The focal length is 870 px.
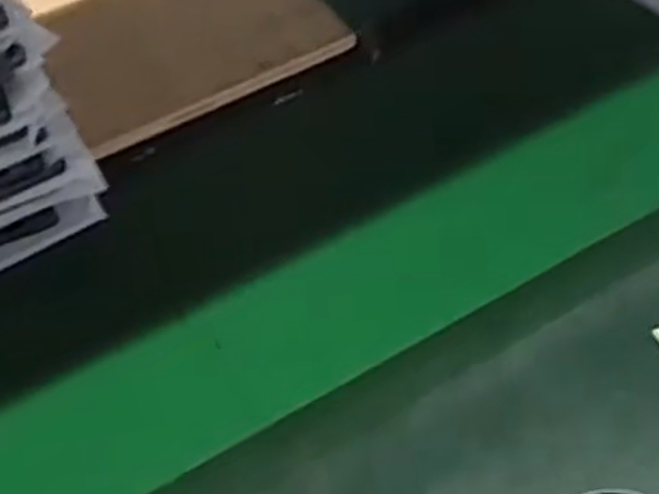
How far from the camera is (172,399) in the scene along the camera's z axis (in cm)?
66.3

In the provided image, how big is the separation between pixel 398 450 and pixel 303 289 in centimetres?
20.4

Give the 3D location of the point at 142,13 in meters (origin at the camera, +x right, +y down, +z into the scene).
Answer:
(-0.167, -0.212, 0.867)

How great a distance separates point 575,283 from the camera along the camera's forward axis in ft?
1.992

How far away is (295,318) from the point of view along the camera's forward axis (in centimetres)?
70.1

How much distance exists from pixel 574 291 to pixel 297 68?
327 mm

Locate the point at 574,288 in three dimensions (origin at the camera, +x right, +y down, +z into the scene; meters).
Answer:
(0.175, 0.029, 0.604)

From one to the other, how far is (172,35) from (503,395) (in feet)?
1.574

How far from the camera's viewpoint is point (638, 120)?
722 millimetres

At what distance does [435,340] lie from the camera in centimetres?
58.7

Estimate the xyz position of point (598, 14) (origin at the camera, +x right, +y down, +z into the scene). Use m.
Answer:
(0.255, -0.220, 0.821)

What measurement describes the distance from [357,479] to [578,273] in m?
0.219

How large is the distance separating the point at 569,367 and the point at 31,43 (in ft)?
1.343

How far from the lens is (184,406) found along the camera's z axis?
66.1 centimetres

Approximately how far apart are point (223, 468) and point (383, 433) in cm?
10.4

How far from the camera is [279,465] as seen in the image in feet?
1.832

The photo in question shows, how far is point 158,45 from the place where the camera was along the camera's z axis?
2.790ft

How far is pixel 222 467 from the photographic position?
1.844 ft
